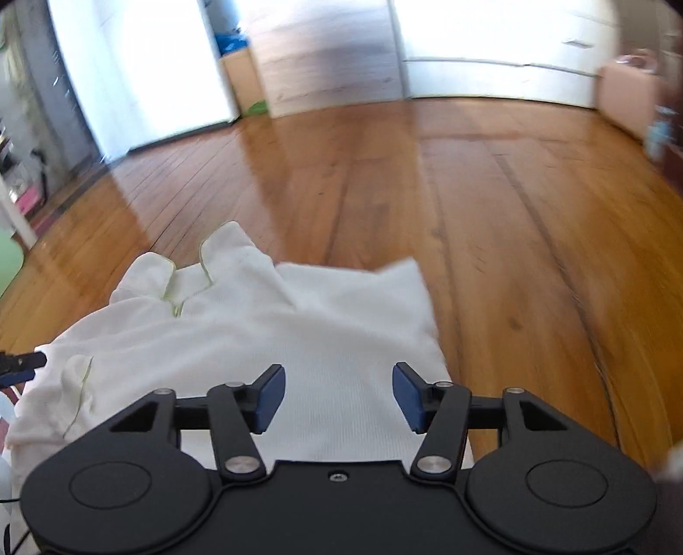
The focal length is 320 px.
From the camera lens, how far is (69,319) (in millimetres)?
337

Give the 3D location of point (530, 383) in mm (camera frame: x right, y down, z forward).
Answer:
(149, 81, 211)

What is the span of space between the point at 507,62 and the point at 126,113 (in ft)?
4.702

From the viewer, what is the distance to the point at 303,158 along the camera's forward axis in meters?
0.520

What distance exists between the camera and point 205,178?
1.768ft

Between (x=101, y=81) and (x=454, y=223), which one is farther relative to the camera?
(x=101, y=81)

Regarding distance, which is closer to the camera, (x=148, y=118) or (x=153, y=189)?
(x=153, y=189)

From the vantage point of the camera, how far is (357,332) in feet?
0.824

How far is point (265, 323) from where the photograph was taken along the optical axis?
0.876ft

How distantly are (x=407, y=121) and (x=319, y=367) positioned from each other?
0.550m

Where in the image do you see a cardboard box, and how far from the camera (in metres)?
(243,78), 0.894 metres

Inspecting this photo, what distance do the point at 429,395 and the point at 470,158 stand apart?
46.7 cm

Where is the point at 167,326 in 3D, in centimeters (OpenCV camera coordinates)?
(-17.2, 4.6, 28.2)

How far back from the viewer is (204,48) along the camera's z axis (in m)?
0.791

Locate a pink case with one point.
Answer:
(625, 96)

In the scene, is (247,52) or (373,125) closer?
(373,125)

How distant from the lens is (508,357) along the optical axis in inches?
9.08

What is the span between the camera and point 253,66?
867mm

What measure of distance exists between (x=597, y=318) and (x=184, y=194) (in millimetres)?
619
